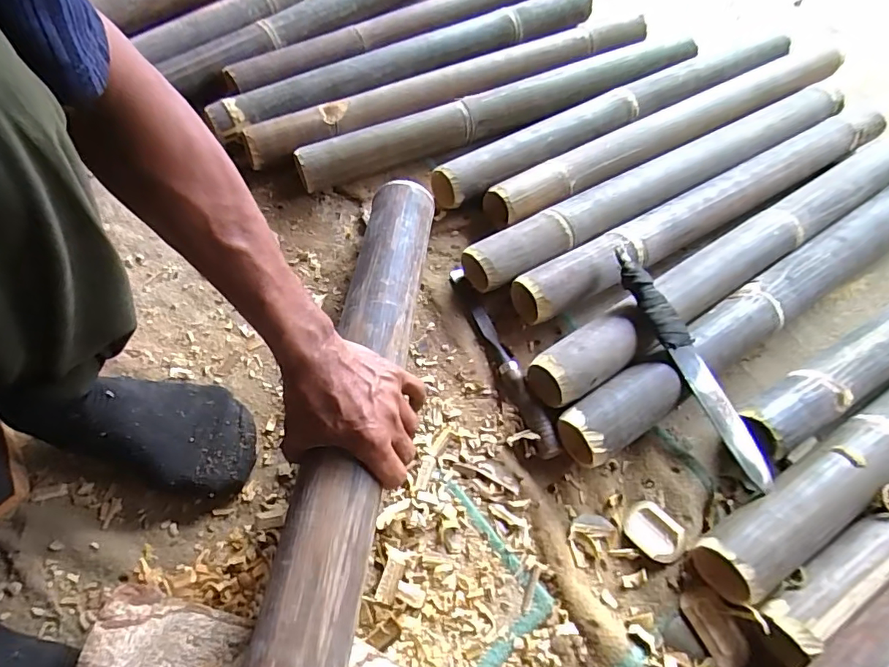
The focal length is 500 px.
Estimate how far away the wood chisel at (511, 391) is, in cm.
56.1
